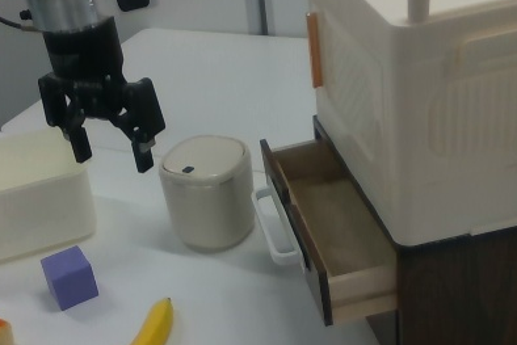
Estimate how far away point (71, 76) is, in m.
0.81
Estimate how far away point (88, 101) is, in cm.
85.3
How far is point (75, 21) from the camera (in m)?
0.78
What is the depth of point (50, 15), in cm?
77.4
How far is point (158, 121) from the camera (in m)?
0.84
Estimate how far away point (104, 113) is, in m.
0.84
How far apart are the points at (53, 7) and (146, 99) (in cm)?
12.8
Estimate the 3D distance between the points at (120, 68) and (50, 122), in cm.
12.4
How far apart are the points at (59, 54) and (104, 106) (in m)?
0.07
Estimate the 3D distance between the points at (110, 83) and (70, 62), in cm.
4.7
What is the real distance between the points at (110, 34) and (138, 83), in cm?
5.6
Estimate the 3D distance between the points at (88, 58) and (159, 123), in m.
0.10
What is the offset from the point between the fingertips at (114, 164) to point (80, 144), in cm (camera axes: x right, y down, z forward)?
-4.1, -2.3, 1.2
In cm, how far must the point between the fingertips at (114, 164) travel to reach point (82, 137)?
5.2
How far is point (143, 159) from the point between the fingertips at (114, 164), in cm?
5.4
